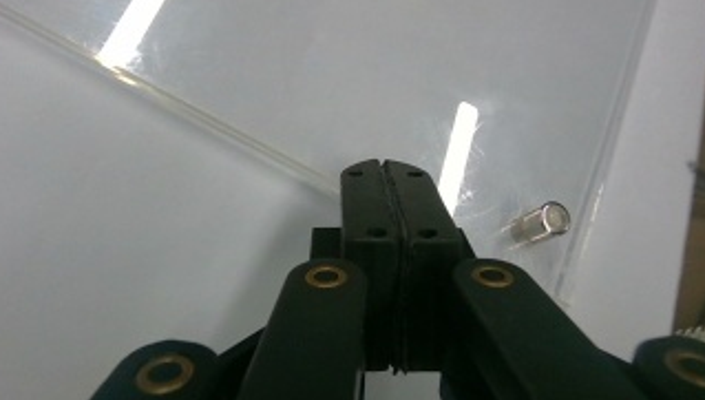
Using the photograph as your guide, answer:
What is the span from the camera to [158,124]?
129 millimetres

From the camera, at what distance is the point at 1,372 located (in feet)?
0.341

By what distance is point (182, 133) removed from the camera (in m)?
0.130

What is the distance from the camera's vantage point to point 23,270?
111mm
